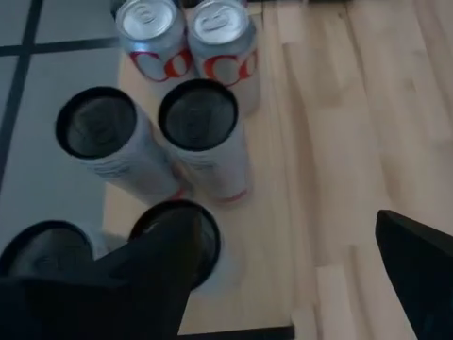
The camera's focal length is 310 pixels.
1. To point directly at the cans, which way does the arm need to shift in the wrist camera view, upward or downward?
a. down b. up
b. up
2. Advance the TCP 200 mm along its approach direction: would it remain short of the cans?
a. Yes b. No
b. No
3. how much to nudge the hand left or right for the cans
a. right: 58 mm b. left: 58 mm
b. left: 58 mm
